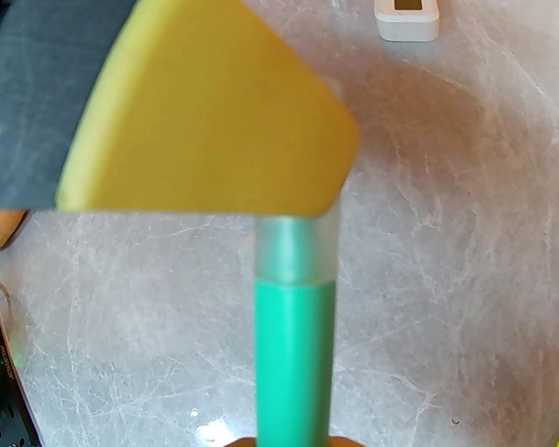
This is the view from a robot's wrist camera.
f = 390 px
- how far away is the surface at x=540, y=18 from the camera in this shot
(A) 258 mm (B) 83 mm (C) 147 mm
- A
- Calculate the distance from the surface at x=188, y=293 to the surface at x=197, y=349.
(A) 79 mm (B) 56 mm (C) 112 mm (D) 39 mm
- D
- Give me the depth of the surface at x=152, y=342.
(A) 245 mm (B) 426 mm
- A
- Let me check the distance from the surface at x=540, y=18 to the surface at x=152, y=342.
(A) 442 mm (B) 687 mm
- A
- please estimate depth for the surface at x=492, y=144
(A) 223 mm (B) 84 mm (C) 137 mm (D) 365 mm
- A
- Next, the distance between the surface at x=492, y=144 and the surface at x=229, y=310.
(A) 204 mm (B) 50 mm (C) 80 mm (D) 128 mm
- A
